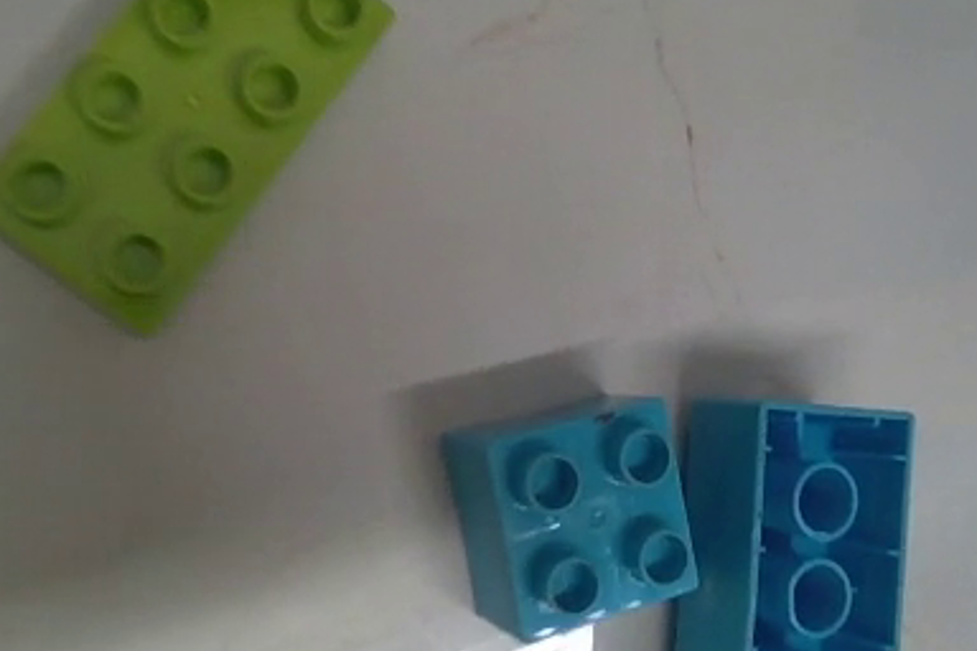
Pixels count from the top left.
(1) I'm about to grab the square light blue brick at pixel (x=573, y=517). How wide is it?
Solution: Looks like 3.5 cm.
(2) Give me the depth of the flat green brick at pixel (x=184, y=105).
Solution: I'd estimate 14.4 cm.
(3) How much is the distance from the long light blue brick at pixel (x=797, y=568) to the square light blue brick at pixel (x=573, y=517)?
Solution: It's about 4.1 cm.
